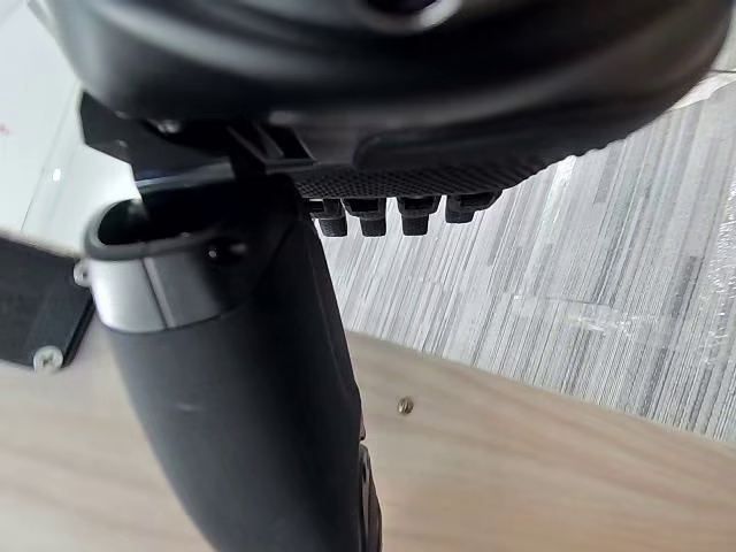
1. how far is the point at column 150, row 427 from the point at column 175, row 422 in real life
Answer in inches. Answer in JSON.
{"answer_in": 0.2}
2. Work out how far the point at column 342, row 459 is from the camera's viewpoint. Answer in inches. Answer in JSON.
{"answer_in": 2.6}
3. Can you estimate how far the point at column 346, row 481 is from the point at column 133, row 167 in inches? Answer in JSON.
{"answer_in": 2.6}
